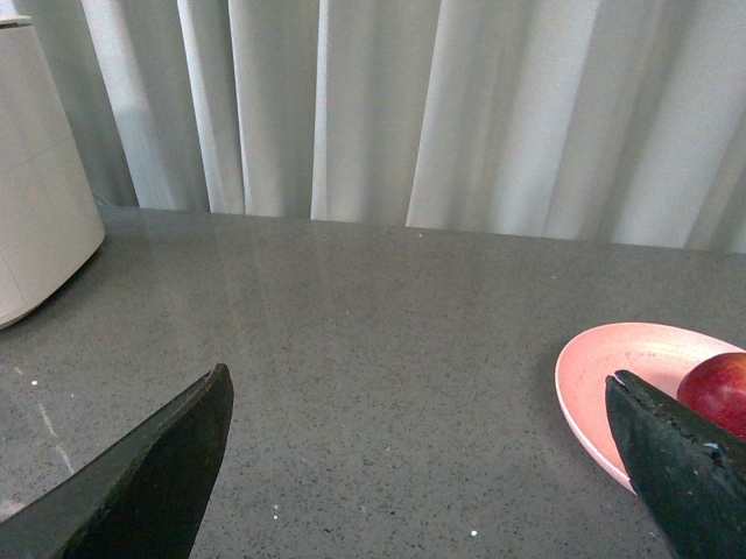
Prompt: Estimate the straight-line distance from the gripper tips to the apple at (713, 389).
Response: 35.8 cm.

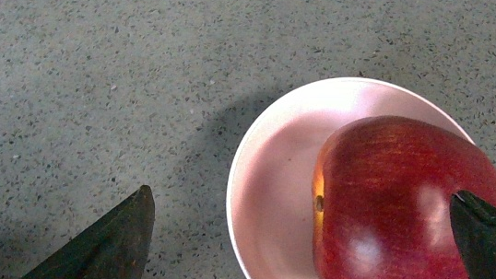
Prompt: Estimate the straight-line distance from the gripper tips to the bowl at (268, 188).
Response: 9.5 cm.

